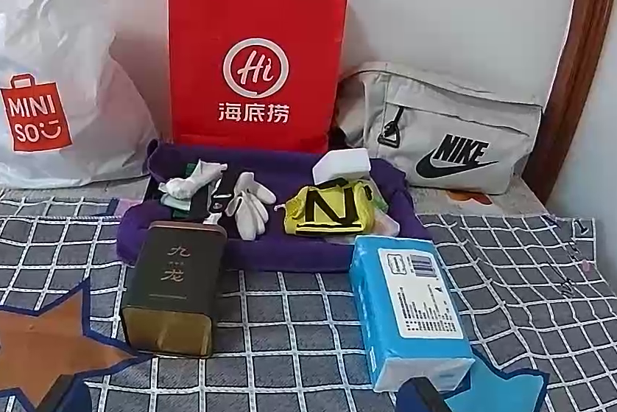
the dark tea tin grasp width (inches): 3
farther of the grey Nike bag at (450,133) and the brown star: grey Nike bag
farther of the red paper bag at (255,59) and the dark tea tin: red paper bag
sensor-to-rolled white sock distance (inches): 21
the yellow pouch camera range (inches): 21
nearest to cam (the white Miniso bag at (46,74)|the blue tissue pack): blue tissue pack
